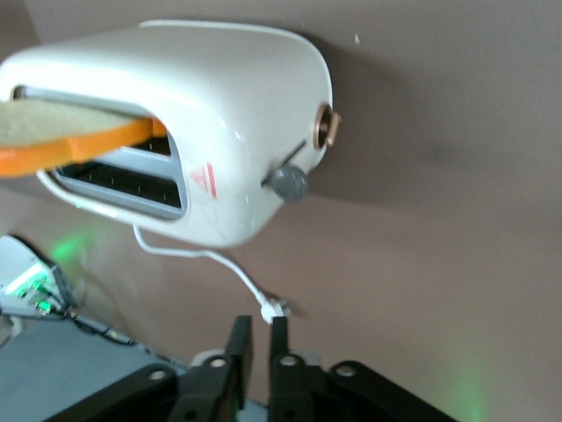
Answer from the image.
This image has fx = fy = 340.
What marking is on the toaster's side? There is a small red triangular marking on the toaster.
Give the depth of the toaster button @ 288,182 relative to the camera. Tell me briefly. Around 0.205 meters.
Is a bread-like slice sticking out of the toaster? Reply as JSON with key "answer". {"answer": "yes"}
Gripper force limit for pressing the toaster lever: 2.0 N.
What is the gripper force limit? The gripper force limit is 2.0 N.
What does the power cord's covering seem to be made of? It seems to be made of plastic or rubber.
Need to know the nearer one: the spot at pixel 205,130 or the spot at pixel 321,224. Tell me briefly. The spot at pixel 205,130, by the look of it.
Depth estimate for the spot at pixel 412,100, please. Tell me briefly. 0.289 meters from the camera.
